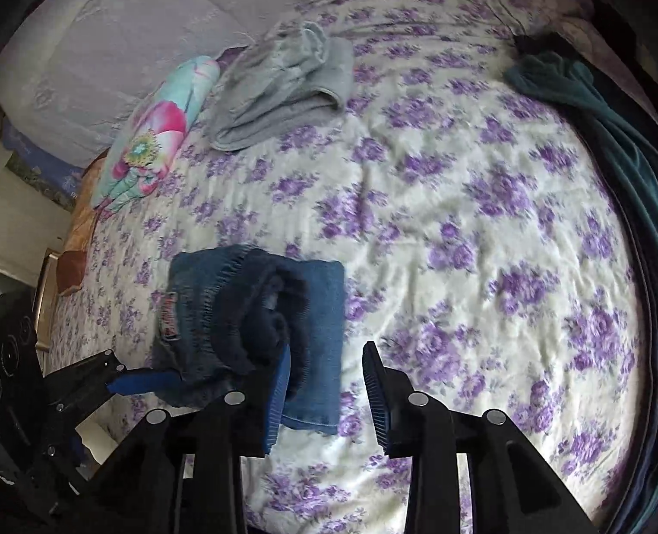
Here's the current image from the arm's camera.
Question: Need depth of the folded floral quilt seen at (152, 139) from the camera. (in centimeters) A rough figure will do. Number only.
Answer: 44

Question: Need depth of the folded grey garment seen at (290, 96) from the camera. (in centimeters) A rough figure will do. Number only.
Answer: 31

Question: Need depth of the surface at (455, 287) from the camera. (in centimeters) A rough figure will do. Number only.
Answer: 22

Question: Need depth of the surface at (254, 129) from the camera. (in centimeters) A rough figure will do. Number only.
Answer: 36

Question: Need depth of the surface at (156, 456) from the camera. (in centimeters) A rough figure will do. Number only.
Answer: 5

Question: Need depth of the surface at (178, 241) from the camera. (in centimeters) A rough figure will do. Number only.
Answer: 40

